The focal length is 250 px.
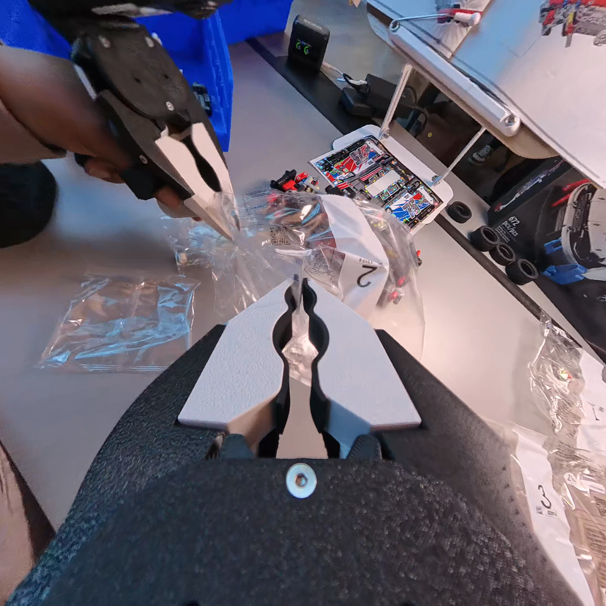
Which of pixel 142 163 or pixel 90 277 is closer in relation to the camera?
pixel 142 163

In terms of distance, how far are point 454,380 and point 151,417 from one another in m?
0.35

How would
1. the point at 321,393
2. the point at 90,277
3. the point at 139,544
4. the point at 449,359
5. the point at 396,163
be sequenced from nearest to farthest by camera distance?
the point at 139,544 < the point at 321,393 < the point at 90,277 < the point at 449,359 < the point at 396,163

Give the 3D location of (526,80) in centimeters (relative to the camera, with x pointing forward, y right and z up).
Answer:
(28.6, 25.1, 25.0)

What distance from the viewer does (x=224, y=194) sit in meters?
0.23

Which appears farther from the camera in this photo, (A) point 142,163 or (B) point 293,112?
(B) point 293,112

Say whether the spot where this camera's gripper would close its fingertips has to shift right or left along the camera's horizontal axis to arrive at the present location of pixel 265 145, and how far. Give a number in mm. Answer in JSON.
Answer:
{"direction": "left", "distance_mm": 60}

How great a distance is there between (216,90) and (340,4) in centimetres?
137.5

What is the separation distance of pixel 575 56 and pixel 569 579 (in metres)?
0.52

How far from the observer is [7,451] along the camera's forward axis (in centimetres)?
18.4

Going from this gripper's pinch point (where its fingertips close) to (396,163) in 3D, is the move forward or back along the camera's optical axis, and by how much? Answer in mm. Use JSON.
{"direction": "forward", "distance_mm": 317}

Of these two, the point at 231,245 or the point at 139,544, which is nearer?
the point at 139,544

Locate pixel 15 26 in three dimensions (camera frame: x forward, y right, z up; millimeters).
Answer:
(261, -295, 284)

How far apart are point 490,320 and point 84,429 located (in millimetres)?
499

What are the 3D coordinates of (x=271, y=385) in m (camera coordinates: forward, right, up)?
(0.073, -0.009, -0.024)

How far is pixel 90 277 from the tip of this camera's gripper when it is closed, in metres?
0.23

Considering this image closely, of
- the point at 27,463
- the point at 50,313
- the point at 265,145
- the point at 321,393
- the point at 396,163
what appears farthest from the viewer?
the point at 396,163

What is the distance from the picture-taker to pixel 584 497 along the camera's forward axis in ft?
0.91

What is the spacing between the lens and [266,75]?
19.58 inches

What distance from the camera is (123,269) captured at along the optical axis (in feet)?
0.86

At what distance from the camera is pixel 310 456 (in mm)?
239

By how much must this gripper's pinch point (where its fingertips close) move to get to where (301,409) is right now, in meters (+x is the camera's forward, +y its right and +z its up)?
(0.102, -0.002, -0.121)

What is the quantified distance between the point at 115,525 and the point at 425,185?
551 millimetres

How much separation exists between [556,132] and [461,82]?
123 millimetres

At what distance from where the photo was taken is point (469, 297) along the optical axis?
395 millimetres

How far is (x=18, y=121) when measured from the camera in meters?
0.18

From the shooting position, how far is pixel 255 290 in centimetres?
24.0
